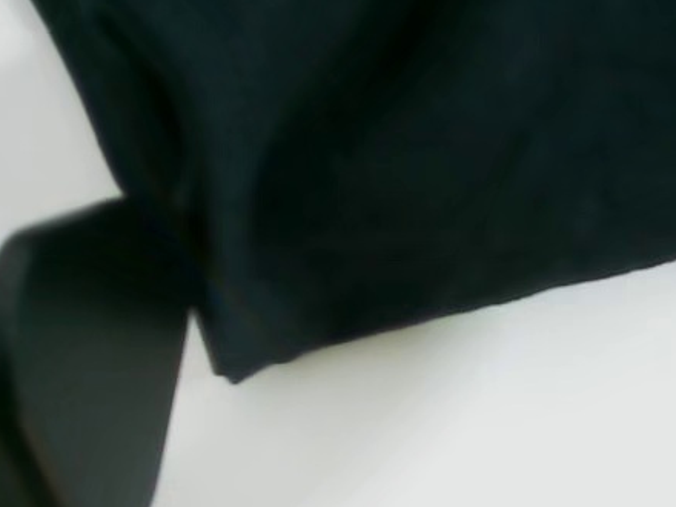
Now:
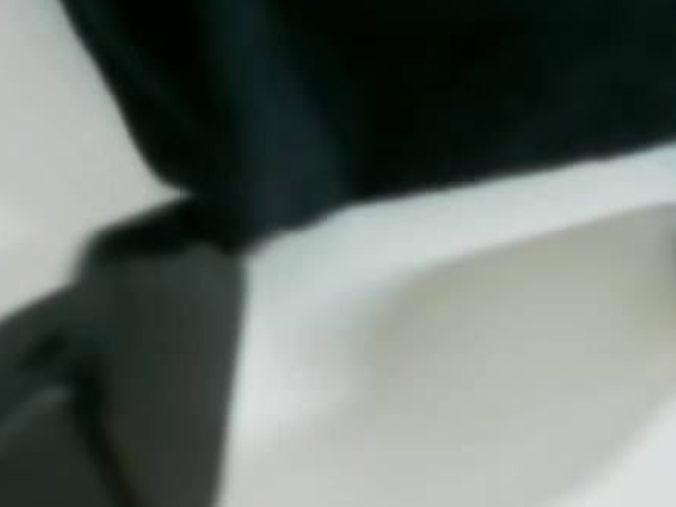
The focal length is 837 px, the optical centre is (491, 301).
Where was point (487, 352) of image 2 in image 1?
[444, 429]
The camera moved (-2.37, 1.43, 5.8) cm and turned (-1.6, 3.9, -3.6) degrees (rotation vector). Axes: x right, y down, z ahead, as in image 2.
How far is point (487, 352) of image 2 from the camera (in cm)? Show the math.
In image 1: (444, 429)
Lens distortion: small
Without the rotation = (444, 429) rotated by (1.6, -3.9, 3.6) degrees = (380, 401)
Parallax in x = 380 - 487 = -107 px
Pixels from centre = 380 - 491 = -111 px
Depth = (focal length × move right - pixels from centre × move ahead) / parallax = (837 × (-2.37) - (-111) × 5.8) / (-107) = (-1983.69 - (-643.8)) / (-107) = -1339.89 / (-107) = 12.5 cm
